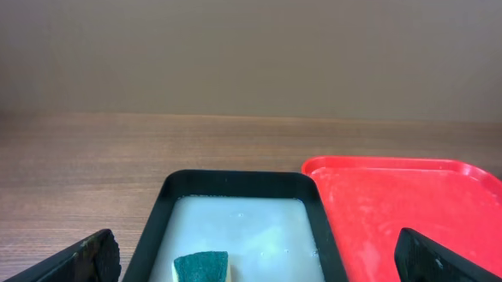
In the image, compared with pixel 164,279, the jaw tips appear higher.
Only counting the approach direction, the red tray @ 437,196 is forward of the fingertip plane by 25.6 centimetres.
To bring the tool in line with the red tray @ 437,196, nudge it right.
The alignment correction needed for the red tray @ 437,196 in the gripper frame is 26.0 centimetres to the right and 17.0 centimetres down.
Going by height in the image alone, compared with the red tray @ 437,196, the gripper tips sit lower.
